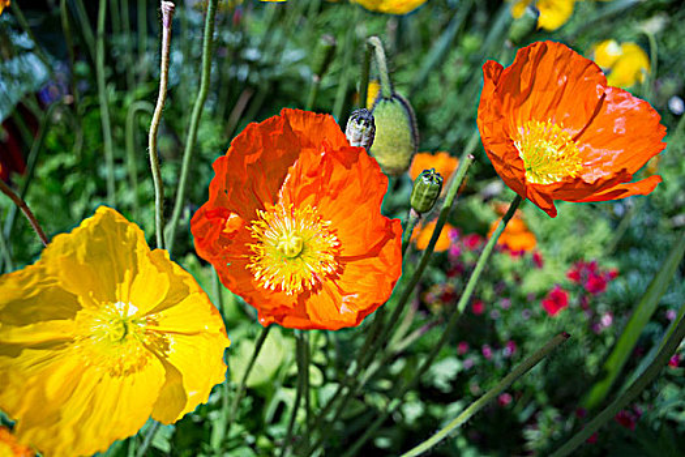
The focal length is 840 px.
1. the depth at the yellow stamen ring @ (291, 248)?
28.5 centimeters.
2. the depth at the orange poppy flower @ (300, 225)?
29.3 centimeters.
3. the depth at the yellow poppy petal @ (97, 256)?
25.3 centimeters.
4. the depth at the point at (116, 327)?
26.1 centimeters.
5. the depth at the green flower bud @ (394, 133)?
29.2 centimeters.
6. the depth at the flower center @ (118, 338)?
26.0 centimeters.
